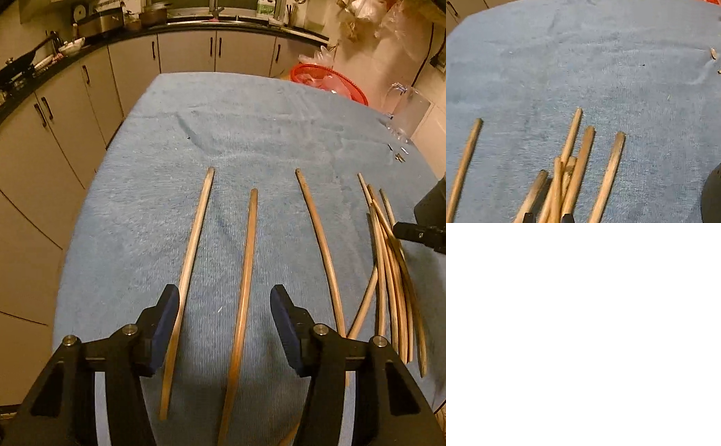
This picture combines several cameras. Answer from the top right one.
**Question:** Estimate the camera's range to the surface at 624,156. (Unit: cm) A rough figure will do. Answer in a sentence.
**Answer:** The z-distance from the camera to the surface at 624,156 is 16 centimeters.

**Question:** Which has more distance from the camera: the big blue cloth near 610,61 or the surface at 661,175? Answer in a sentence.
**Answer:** Measured from the camera, the farther of the surface at 661,175 and the big blue cloth near 610,61 is the big blue cloth near 610,61.

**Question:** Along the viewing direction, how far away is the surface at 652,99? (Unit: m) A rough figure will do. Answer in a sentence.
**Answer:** The surface at 652,99 lies at roughly 0.19 meters from the camera.

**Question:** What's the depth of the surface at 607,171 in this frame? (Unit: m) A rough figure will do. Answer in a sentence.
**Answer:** In this image, the depth of the surface at 607,171 is roughly 0.15 meters.

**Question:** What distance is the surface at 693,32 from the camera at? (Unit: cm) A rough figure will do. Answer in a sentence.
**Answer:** The estimated depth of the surface at 693,32 from the camera is 26 centimeters.

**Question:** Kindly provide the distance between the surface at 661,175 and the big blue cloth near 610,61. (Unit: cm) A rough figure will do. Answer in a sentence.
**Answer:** From the surface at 661,175 to the big blue cloth near 610,61 it is 14 centimeters.

